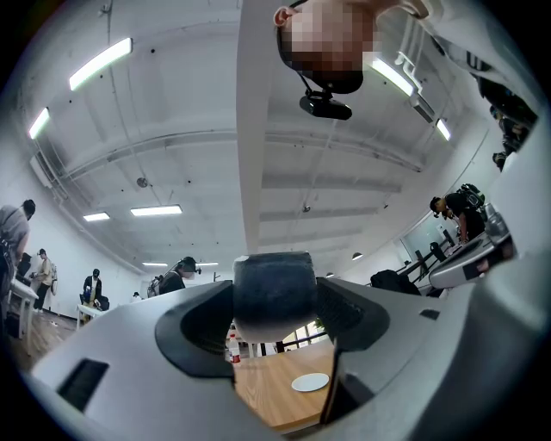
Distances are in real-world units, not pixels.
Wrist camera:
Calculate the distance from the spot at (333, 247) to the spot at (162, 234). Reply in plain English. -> approx 27.6 ft
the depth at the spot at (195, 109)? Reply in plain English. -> Around 4.6 ft.
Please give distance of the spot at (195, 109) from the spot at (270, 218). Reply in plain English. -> I'd say 11.1 ft.
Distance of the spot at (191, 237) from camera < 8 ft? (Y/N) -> N
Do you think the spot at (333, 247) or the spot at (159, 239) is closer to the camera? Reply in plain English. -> The spot at (159, 239) is the nearer one.
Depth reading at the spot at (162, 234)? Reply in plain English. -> 12.7 ft or so.
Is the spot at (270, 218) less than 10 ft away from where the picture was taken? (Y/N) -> N
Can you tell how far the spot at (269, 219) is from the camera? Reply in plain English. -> The depth is 13.8 ft.
